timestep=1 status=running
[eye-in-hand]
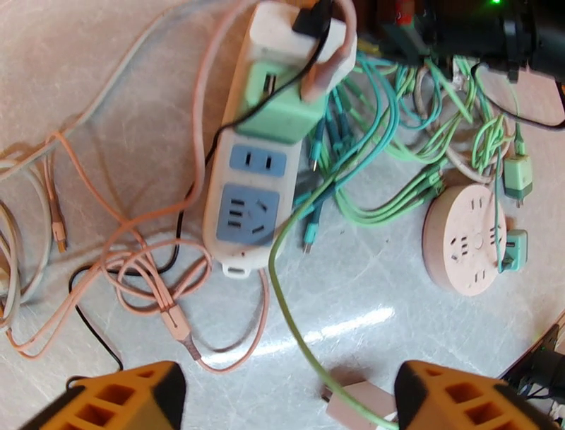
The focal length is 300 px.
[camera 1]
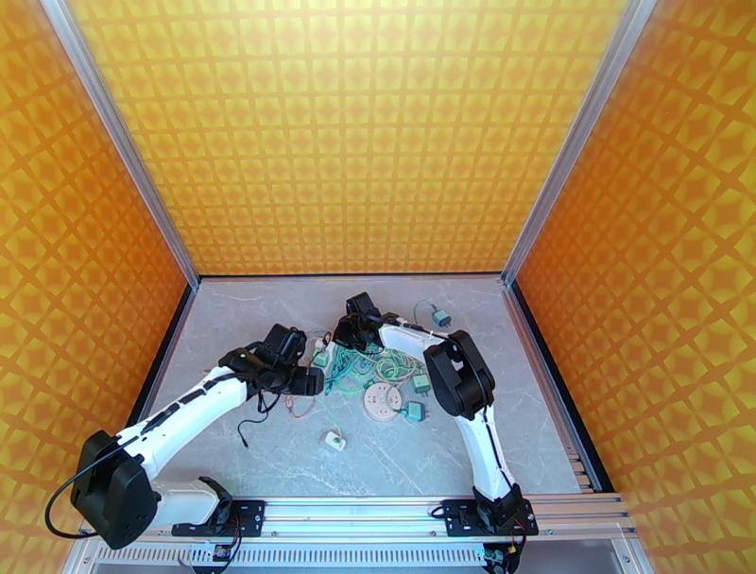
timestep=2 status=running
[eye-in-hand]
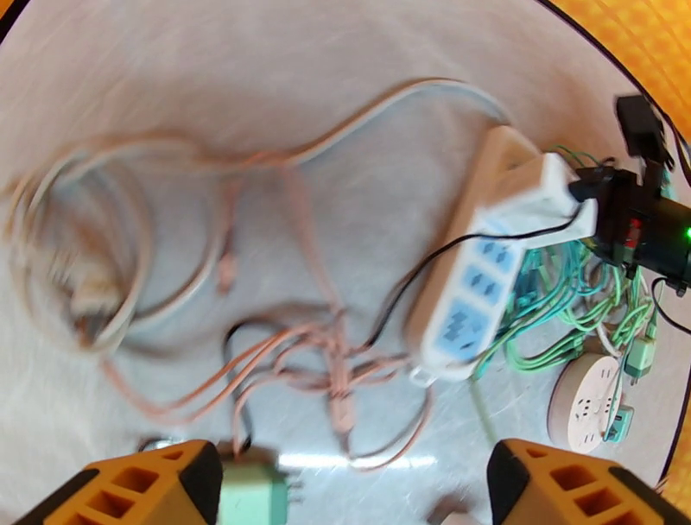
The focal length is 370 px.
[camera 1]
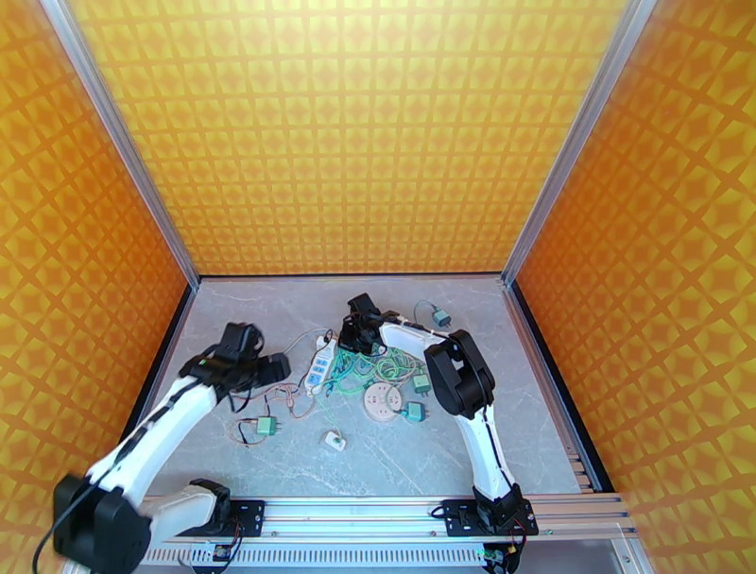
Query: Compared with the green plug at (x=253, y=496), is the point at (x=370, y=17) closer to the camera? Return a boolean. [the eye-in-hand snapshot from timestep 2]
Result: False
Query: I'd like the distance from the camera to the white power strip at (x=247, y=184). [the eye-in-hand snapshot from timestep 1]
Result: Around 15.9 centimetres.
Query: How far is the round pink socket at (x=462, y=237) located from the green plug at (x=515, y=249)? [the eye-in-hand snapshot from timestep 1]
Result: ~9.1 centimetres
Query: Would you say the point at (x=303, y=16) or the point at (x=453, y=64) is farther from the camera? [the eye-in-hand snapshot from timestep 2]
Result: The point at (x=453, y=64) is further.
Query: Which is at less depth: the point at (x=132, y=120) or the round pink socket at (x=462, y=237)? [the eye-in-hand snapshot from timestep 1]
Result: The closer one is the point at (x=132, y=120).
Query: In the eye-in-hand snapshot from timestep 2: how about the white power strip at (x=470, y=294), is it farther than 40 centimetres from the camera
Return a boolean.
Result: False
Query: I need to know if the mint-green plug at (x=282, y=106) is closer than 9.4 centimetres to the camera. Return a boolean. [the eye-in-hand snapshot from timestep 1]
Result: False
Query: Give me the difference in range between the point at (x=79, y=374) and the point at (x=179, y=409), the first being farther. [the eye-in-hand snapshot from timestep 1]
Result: Approximately 8.5 centimetres.
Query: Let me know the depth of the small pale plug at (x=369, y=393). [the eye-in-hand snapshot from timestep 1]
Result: That's 20.5 centimetres.
